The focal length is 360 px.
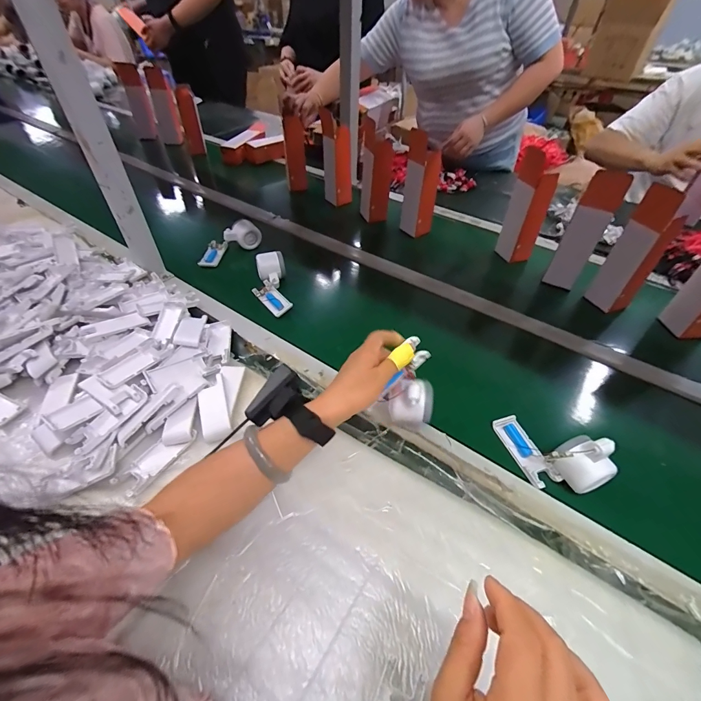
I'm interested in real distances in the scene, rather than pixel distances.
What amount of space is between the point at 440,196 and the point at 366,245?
321mm

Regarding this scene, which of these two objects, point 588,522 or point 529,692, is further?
point 588,522

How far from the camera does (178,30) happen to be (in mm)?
1619

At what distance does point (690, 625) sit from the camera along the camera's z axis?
0.36 metres

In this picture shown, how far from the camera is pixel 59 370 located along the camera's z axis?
55.9 centimetres

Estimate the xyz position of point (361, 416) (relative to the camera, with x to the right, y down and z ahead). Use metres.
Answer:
(0.016, 0.097, 0.530)

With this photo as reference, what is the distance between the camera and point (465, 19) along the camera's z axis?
3.195 ft

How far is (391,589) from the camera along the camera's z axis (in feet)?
1.25

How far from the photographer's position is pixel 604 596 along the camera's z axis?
38.0 centimetres

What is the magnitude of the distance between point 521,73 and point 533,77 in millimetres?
37

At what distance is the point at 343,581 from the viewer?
38.7 centimetres

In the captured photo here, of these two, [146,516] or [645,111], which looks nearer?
[146,516]

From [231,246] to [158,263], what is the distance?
162mm

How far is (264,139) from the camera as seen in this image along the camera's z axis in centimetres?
125.5

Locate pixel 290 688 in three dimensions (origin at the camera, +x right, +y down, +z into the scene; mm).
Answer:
(-55, 309, 328)

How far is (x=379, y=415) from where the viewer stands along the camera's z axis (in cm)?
52.9

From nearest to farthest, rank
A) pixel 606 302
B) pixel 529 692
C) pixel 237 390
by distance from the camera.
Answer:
1. pixel 529 692
2. pixel 237 390
3. pixel 606 302

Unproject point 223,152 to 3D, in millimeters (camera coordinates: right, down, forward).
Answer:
(-430, -671, 1213)

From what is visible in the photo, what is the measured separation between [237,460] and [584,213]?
2.415ft

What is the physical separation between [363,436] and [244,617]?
9.64 inches

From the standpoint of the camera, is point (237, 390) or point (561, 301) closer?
point (237, 390)

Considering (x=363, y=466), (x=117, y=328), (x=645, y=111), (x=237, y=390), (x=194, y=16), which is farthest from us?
(x=194, y=16)

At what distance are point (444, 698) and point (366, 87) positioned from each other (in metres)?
1.50
